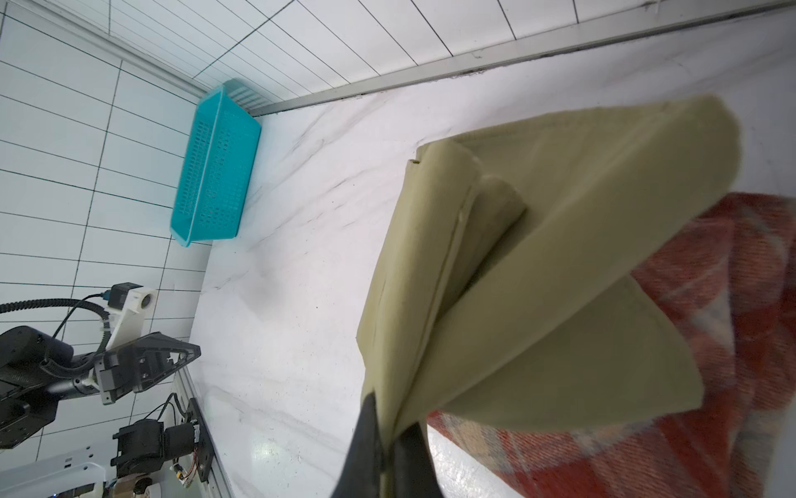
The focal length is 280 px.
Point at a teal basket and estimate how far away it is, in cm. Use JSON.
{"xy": [225, 132], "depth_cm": 62.2}
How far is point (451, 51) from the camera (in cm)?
32.8
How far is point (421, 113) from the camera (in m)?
0.350
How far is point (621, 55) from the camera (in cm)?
21.9
